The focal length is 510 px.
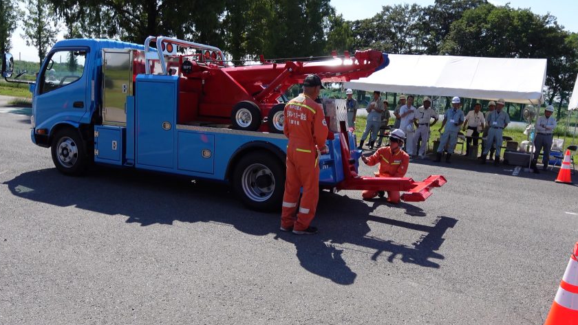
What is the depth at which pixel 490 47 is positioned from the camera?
1947 inches

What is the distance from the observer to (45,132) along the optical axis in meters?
8.97

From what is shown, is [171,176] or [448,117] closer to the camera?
[171,176]

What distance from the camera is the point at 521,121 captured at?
33.7 metres

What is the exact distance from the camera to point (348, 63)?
285 inches

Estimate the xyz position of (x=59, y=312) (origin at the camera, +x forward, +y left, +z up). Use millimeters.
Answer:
(3896, 1728, -1132)

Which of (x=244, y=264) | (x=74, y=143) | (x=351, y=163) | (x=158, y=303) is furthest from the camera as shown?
(x=74, y=143)

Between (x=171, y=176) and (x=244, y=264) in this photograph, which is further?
(x=171, y=176)

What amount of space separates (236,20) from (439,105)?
13178 mm

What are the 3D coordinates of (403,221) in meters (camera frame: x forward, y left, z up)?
(7.01, -1.60, -0.82)

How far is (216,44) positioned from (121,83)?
54.3ft

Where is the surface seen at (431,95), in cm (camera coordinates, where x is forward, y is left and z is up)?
(1498, -425, 201)

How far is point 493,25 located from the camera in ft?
161

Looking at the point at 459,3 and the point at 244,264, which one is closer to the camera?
the point at 244,264

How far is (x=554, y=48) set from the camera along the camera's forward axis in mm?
47924

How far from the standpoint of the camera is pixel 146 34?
910 inches

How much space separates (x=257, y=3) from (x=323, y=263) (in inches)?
1016

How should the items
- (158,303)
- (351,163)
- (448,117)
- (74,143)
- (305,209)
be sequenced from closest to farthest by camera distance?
(158,303) < (305,209) < (351,163) < (74,143) < (448,117)

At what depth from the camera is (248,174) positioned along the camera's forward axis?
719cm

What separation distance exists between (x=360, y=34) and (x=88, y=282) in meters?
64.2

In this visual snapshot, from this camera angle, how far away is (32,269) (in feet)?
15.4

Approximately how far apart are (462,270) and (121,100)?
586 centimetres

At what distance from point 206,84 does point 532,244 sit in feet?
17.0
